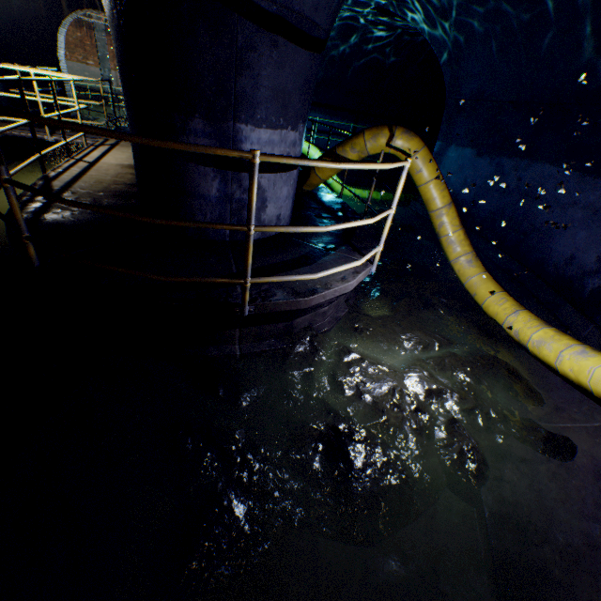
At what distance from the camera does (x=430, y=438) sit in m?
2.79

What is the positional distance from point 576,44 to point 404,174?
4227mm

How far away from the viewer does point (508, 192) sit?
6.16 m

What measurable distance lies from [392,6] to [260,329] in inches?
340

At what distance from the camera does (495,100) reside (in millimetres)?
6309

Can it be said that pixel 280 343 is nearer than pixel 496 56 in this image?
Yes

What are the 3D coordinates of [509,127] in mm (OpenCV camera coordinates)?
(4229, -3507, 6082)

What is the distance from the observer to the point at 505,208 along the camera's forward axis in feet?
20.3

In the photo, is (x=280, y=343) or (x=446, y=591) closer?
(x=446, y=591)

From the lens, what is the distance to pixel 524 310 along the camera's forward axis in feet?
13.8

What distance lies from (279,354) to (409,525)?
185cm

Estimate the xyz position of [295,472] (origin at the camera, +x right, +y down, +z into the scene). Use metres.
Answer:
(-0.04, 1.38, 2.40)

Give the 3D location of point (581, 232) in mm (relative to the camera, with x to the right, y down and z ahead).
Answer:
(4285, -1037, 4578)

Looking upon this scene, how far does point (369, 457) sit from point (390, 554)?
2.01ft

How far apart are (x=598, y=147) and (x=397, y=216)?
455cm

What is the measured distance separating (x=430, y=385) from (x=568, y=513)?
1.35 m

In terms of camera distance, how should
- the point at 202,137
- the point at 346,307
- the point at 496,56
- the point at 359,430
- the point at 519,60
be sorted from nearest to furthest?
the point at 359,430 < the point at 202,137 < the point at 346,307 < the point at 519,60 < the point at 496,56

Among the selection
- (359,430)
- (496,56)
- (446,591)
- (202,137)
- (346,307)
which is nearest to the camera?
(446,591)

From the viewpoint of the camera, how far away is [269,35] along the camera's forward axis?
272 cm

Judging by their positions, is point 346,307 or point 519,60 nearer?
point 346,307

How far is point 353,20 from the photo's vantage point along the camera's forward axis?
852 centimetres

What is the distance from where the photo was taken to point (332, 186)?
995cm

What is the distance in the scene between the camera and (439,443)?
9.03 feet
